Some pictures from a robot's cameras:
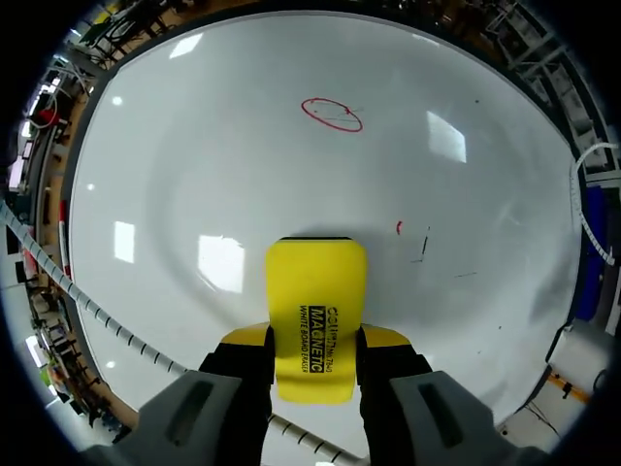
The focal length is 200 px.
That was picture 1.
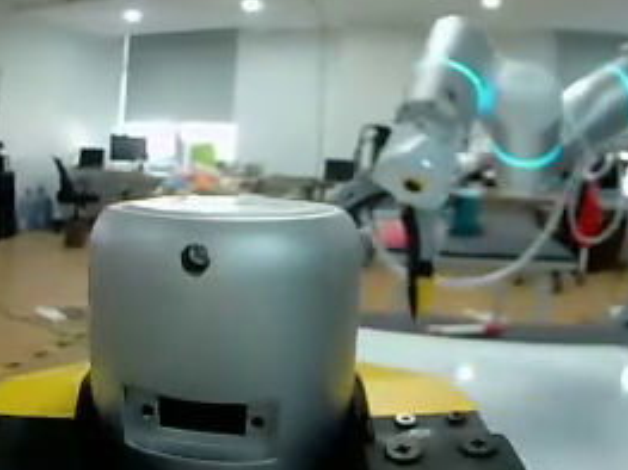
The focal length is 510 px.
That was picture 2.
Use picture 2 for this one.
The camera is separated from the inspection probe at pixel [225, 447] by 7.9 centimeters.
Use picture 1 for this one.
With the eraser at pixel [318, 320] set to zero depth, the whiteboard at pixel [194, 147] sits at 3.5 centimeters.
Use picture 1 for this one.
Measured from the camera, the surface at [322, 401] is 9.1 centimeters away.
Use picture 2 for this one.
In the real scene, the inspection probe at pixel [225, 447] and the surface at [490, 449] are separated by 4.3 centimeters, point to point.
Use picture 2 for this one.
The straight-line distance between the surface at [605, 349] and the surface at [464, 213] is 130.8 centimeters.
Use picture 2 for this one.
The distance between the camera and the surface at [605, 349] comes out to 73.2 centimeters.
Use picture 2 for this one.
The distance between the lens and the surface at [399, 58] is 487.3 centimeters.
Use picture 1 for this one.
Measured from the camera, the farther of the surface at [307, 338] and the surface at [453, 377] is the surface at [453, 377].
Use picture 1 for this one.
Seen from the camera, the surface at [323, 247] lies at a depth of 9.0 centimeters.
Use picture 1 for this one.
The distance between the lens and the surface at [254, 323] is 12.9 centimeters.
